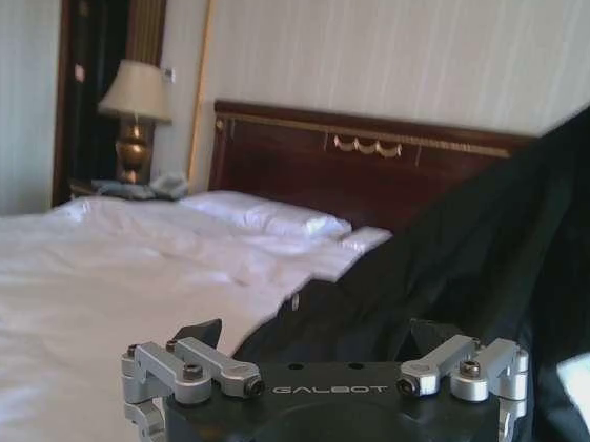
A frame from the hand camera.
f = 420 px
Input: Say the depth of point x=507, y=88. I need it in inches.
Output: It's 69.7in away.
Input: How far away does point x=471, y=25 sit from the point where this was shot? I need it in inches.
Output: Around 71.9in.
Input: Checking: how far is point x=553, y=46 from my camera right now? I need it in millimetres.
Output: 1680mm from the camera.
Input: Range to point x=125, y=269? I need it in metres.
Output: 1.107m or so.
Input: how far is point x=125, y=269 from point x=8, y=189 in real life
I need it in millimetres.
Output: Looks like 2852mm.
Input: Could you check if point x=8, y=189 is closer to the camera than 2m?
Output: Nope
